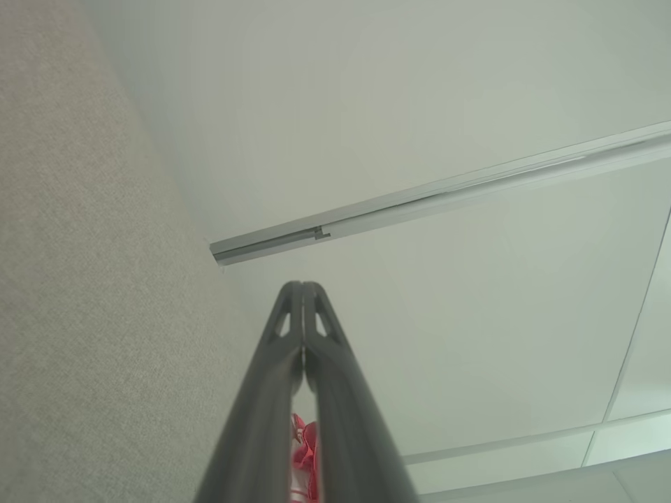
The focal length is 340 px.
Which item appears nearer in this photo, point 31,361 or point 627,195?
point 31,361

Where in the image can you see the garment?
(302, 451)

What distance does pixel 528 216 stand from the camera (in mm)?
723

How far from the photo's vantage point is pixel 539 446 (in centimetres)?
117.3

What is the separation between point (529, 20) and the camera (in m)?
0.51

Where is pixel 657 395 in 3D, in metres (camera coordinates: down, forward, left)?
(0.428, 1.072, -0.953)

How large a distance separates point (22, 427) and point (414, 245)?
0.69 metres

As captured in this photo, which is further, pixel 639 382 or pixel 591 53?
pixel 639 382

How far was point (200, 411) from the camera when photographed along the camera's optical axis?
0.30m

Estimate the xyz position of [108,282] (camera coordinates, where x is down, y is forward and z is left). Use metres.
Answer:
(0.022, 0.223, 0.155)

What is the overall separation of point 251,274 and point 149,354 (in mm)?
531

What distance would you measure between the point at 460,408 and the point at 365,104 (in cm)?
91.8

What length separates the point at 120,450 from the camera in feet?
0.65

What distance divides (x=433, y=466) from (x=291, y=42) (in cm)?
131.5

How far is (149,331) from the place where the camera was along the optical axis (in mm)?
253

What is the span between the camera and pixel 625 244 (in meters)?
0.77

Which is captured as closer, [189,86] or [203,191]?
[189,86]

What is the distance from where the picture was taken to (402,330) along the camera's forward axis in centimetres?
88.4
